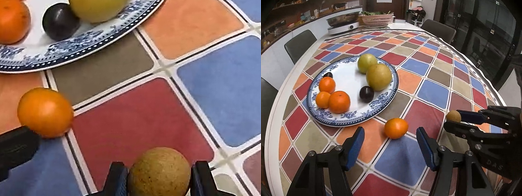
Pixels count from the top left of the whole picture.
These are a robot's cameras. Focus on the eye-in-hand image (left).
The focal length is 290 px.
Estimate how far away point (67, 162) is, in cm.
16.7
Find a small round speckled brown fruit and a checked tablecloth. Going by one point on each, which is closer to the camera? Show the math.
Small round speckled brown fruit: at (159, 178), depth ≈ 11.1 cm
Checked tablecloth: at (248, 74), depth ≈ 18.5 cm
Comparison: 11.1 < 18.5
Answer: small round speckled brown fruit
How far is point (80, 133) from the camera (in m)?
0.18
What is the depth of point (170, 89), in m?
0.19
